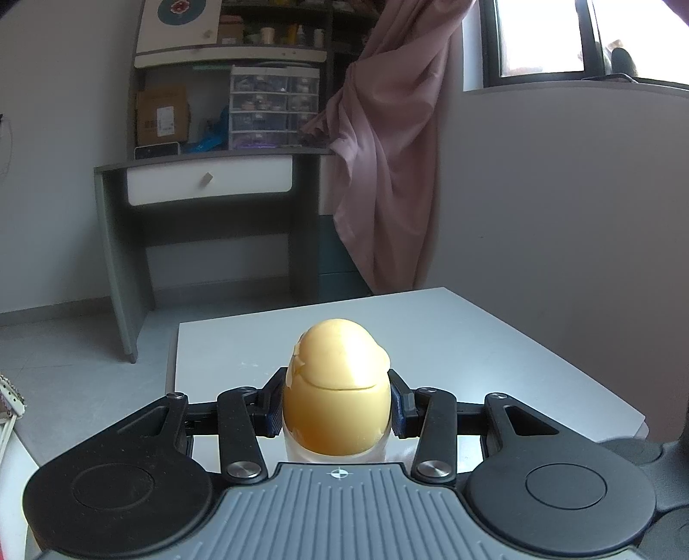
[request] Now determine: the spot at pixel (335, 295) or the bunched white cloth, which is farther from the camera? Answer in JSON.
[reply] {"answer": null}
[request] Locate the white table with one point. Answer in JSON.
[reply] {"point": [473, 344]}
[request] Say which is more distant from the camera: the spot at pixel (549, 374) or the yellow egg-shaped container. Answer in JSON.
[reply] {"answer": "spot at pixel (549, 374)"}
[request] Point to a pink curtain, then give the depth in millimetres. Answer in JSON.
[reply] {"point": [387, 172], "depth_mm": 1048}
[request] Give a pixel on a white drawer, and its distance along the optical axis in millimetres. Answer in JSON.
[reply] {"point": [209, 183], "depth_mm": 918}
